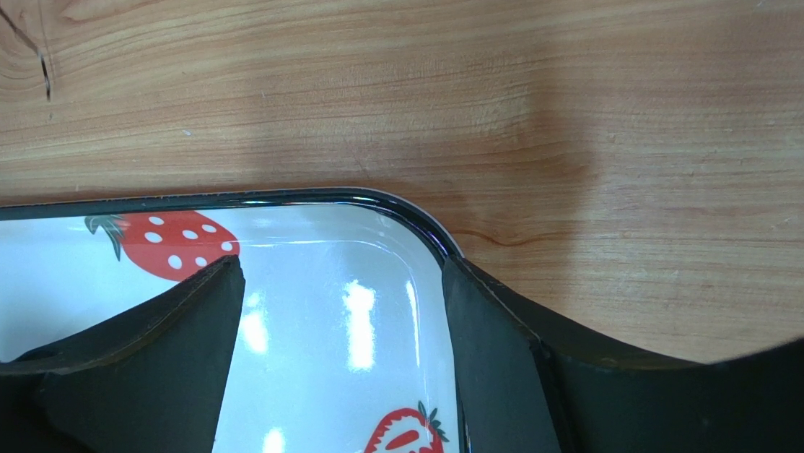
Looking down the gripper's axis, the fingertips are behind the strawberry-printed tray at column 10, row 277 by 5.6 cm.
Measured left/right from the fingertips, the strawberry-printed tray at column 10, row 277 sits 18.7 cm left.
